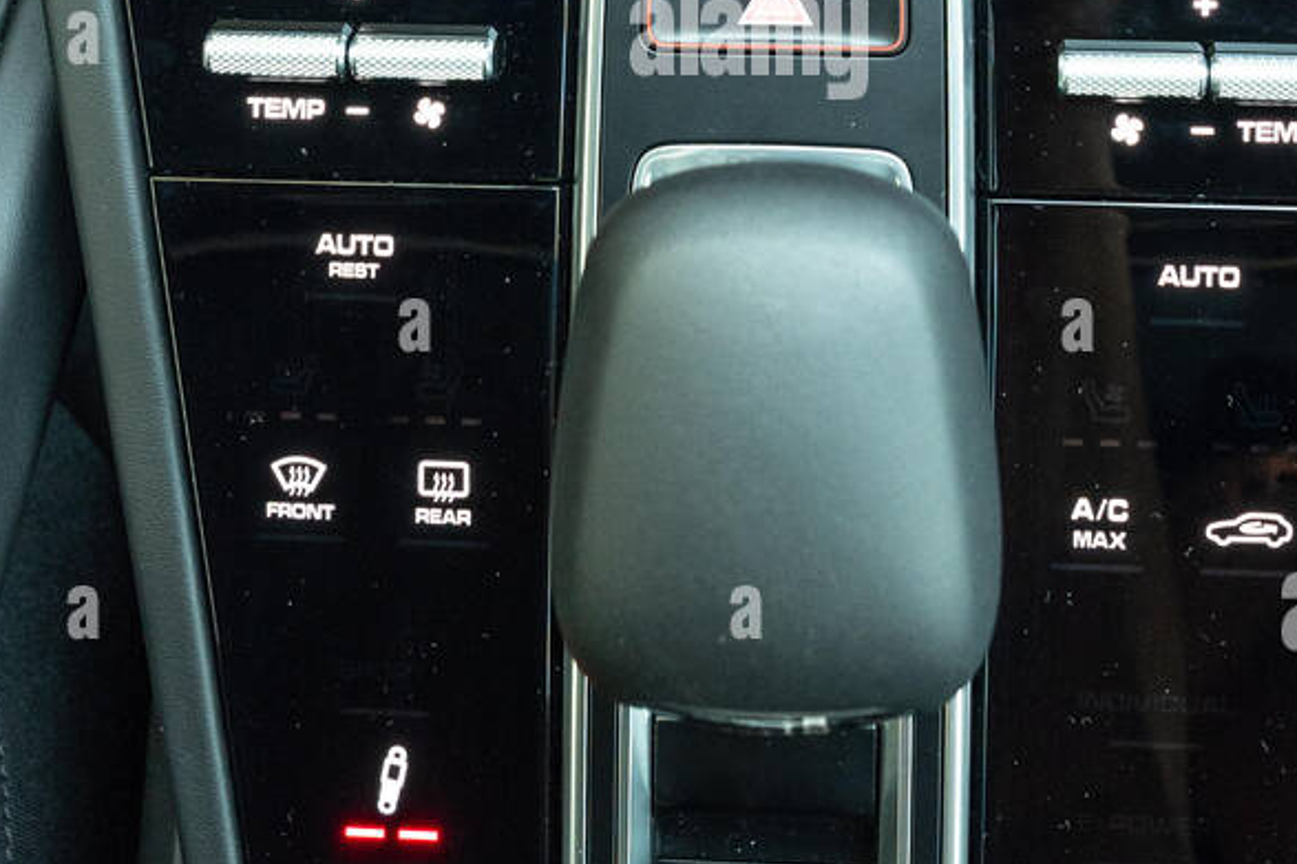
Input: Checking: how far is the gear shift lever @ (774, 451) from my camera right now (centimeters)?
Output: 51
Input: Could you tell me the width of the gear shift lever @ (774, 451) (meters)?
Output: 0.07
